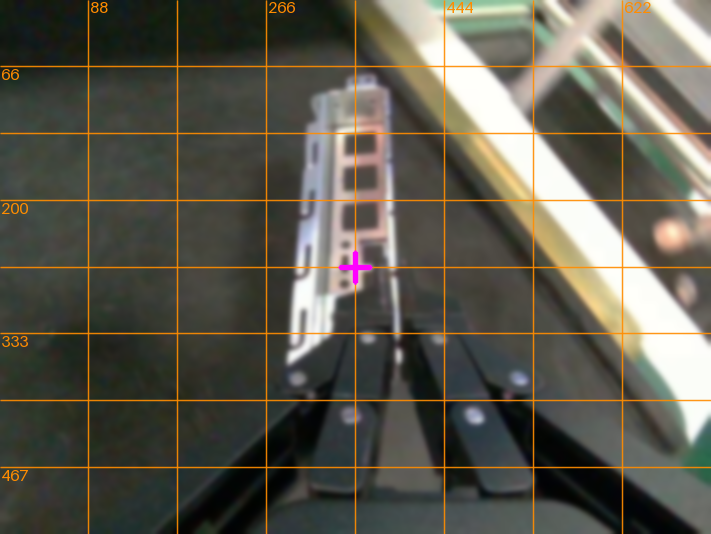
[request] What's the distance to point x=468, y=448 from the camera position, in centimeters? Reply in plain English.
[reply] The range from the camera to point x=468, y=448 is 8.5 cm.
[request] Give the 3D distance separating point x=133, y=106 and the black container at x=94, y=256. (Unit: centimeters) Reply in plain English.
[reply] Straight-line distance, point x=133, y=106 to the black container at x=94, y=256: 10.0 cm.
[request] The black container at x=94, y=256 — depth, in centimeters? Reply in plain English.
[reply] Along the camera's viewing axis, the black container at x=94, y=256 is 23.9 cm out.
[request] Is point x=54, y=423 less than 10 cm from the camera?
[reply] nope
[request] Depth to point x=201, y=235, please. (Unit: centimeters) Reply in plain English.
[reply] Looking through the camera, point x=201, y=235 is about 27.1 cm away.
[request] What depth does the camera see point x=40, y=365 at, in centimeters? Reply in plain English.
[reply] Looking through the camera, point x=40, y=365 is about 20.9 cm away.
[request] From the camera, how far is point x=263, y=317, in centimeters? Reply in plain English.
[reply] The picture puts point x=263, y=317 at a depth of 26.8 cm.
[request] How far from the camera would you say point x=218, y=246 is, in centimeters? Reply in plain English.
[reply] The camera sees point x=218, y=246 at a depth of 27.3 cm.
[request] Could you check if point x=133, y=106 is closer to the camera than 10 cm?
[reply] nope
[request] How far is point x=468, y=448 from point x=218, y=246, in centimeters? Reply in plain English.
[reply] A string stretched from point x=468, y=448 to point x=218, y=246 would measure 21.6 cm.
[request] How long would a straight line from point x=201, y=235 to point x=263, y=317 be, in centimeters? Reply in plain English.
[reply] The actual distance between point x=201, y=235 and point x=263, y=317 is close to 5.8 cm.
